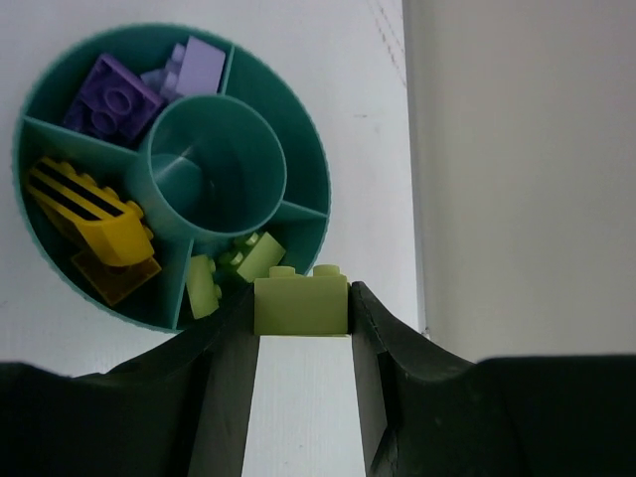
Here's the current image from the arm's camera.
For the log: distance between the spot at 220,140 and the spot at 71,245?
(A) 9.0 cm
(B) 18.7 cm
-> (A)
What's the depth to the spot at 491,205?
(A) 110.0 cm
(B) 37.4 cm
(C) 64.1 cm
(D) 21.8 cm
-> (B)
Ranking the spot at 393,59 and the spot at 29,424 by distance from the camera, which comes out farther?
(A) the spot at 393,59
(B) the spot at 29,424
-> (A)
